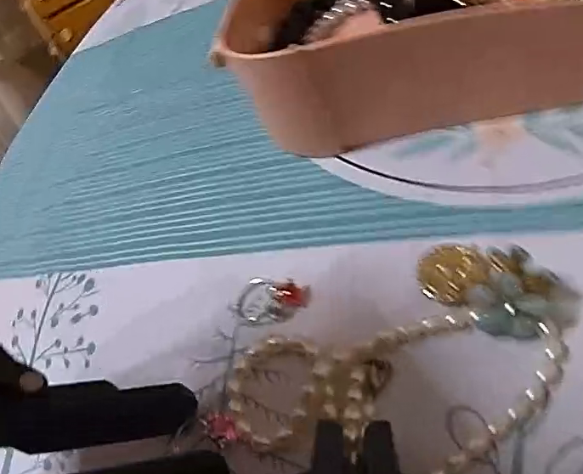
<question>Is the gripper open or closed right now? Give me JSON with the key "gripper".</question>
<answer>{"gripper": "open"}</answer>
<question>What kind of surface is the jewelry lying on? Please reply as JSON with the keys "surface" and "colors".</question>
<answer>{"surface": "patterned table covering", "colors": ["white", "teal"]}</answer>
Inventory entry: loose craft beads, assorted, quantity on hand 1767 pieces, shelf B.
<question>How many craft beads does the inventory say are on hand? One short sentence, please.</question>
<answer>The inventory lists 1767 pieces on hand.</answer>
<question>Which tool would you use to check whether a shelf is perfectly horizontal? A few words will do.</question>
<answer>A spirit level.</answer>
<question>Judging by depth only, is the point at (437, 173) nearer to the viewer than the point at (399, 355)?</question>
<answer>no</answer>
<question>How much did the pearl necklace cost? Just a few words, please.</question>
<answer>Can't tell from the photo.</answer>
<question>Would you say the point at (226, 447) sits under 7 centimetres away from the camera?</question>
<answer>no</answer>
